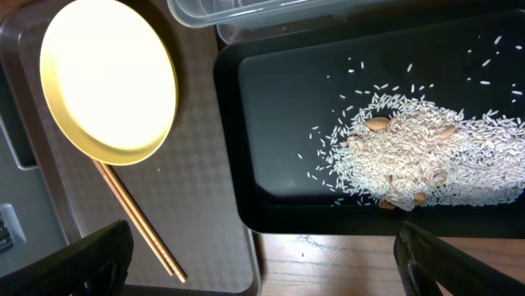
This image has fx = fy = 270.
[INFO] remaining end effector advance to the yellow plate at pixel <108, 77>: 249 mm
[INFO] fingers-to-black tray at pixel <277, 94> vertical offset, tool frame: up: 7 mm
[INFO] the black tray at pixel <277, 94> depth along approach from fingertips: 197 mm
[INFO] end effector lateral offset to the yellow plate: left: 183 mm
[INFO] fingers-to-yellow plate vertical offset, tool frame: up: 15 mm
